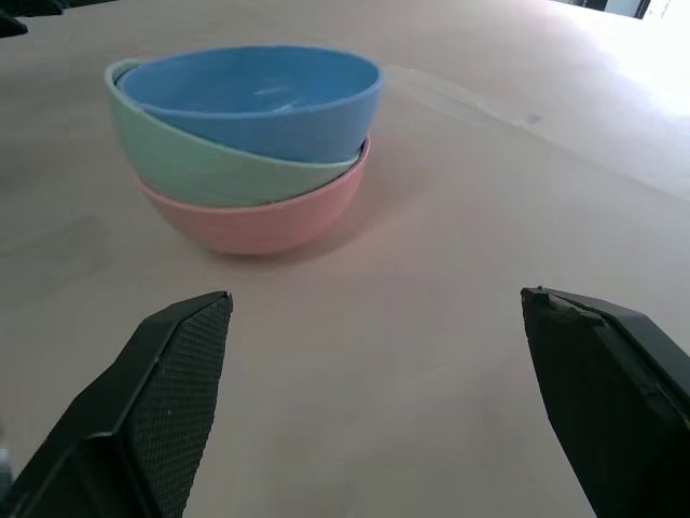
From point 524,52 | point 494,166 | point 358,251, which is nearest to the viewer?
point 358,251

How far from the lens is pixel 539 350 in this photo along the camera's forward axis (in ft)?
0.301

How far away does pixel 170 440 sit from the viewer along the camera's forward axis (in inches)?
2.65

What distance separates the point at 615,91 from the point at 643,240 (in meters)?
0.235

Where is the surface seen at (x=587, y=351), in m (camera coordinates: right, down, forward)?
(0.043, 0.016, 0.072)

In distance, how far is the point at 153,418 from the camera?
0.063 m

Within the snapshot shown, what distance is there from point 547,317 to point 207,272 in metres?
0.183

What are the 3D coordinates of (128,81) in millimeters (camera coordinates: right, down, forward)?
(-110, -93, 222)

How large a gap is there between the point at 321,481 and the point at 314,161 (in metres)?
0.137

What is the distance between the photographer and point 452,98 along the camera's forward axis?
15.83 inches

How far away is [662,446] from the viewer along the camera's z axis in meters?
0.057

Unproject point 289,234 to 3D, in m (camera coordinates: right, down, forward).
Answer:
(-0.026, -0.012, 0.220)

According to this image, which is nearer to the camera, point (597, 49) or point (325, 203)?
point (325, 203)

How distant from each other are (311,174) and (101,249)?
0.140 metres

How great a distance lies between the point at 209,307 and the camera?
88 millimetres

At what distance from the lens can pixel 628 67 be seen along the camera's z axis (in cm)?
45.3

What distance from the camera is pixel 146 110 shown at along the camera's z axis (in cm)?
18.5

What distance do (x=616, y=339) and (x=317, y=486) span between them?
0.097 m

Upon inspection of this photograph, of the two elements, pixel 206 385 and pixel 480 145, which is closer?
pixel 206 385

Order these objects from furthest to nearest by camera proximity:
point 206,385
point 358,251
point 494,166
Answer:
point 494,166 → point 358,251 → point 206,385

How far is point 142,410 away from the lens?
6.0 centimetres

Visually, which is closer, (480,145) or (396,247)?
(396,247)

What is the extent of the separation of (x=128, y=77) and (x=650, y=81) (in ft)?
1.562
